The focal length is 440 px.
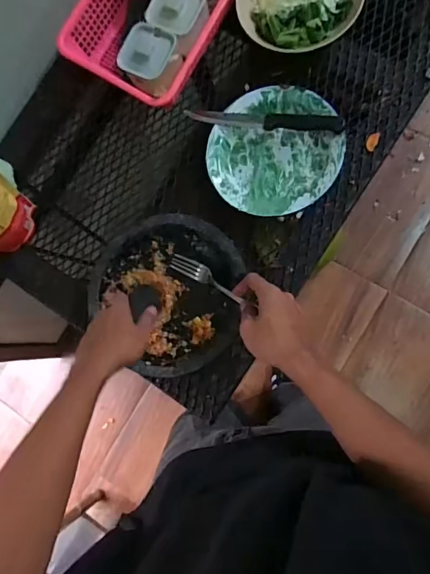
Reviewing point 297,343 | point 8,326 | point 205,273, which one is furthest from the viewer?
point 8,326

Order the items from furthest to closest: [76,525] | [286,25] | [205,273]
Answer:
[76,525] → [286,25] → [205,273]

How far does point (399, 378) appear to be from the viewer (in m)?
1.372

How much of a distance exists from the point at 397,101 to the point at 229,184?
0.289 meters

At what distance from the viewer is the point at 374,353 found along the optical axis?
138.9 centimetres

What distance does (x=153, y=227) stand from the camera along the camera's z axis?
692 mm

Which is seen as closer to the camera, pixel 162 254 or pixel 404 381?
pixel 162 254

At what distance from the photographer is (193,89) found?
2.497 feet

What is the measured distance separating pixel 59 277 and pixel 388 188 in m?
1.066

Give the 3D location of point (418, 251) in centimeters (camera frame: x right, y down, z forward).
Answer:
(64.0, -11.1, 139.6)

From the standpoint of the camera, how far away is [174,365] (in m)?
0.640

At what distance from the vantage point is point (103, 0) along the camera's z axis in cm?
75.0

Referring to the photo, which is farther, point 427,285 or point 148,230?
point 427,285

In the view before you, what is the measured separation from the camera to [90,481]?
4.866 feet

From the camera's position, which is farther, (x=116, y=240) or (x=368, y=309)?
(x=368, y=309)

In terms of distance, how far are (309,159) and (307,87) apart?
12.6 cm

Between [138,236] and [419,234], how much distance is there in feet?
3.383

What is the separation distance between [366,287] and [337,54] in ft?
2.757

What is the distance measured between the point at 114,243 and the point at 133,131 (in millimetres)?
232

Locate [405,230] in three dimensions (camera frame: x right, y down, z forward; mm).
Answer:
(597, -176, 1396)

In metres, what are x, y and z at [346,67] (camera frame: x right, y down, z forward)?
(0.211, -0.352, 0.713)

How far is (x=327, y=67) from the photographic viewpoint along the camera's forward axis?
2.369ft

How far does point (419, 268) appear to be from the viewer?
139.6cm
